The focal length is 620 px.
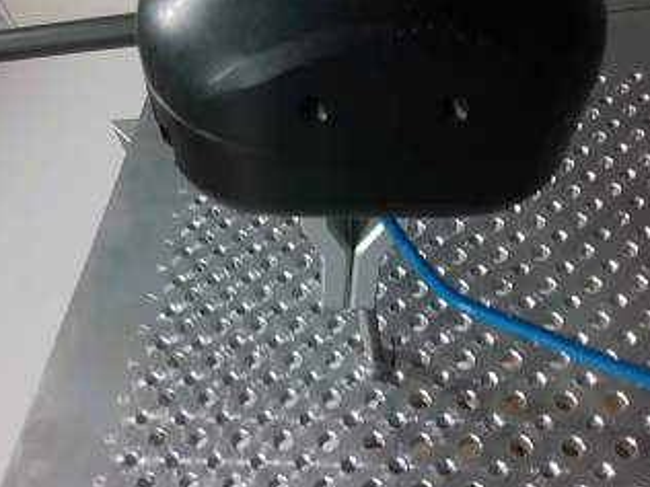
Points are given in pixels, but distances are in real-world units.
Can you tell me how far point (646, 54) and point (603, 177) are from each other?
0.361 feet

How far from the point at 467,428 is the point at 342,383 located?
5.9 cm

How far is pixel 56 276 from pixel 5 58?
803 millimetres

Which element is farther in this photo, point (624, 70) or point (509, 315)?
point (624, 70)

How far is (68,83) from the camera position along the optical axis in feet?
5.709

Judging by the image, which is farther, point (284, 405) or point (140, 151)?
point (140, 151)

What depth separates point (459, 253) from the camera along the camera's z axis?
1.065 feet

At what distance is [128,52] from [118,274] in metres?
1.595

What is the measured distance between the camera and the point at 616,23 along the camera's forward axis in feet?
1.378

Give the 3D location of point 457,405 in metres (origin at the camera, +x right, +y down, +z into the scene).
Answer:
(0.058, 0.071, 0.274)

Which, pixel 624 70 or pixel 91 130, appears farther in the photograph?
pixel 91 130

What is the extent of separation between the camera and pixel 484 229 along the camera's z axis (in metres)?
0.331

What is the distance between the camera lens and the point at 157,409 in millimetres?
295

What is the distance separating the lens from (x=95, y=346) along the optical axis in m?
0.324

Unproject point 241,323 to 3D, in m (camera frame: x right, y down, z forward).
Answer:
(-0.043, 0.041, 0.318)

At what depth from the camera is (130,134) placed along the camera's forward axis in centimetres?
45.5

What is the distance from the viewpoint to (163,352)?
31.5 cm
